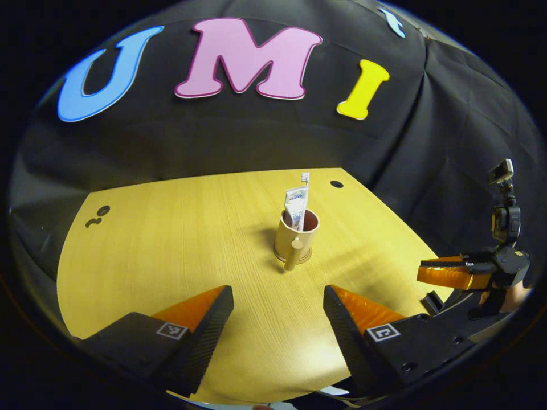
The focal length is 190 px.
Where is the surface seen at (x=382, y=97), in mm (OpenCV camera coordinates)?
(408, -474, 490)

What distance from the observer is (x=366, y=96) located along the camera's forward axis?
1.586ft

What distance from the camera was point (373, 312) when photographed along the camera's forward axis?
0.084m

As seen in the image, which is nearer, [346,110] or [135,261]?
[135,261]

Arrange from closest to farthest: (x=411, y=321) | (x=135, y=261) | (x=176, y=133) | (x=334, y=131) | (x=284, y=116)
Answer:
(x=411, y=321) < (x=135, y=261) < (x=176, y=133) < (x=284, y=116) < (x=334, y=131)

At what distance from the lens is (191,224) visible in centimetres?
44.2

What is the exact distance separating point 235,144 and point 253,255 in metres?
0.390

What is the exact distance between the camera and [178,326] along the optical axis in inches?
2.58

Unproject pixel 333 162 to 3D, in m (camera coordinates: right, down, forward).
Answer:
(0.253, -0.210, 0.731)

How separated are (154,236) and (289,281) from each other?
1.153 feet

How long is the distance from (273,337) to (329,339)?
0.349 ft

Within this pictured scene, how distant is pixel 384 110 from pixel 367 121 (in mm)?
106

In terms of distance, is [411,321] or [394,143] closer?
[411,321]

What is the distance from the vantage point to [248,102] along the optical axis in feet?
1.433

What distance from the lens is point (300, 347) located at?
22.8cm

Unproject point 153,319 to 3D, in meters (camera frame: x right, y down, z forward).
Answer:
(-0.069, 0.071, 0.066)

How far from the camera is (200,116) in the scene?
0.424 m

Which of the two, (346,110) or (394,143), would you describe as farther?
(394,143)

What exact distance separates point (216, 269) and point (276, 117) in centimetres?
50.2

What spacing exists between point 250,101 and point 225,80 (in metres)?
0.106

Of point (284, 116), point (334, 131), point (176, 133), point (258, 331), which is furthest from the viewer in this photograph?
point (334, 131)

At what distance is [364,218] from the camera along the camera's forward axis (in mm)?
543

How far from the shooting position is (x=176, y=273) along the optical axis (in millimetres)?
322
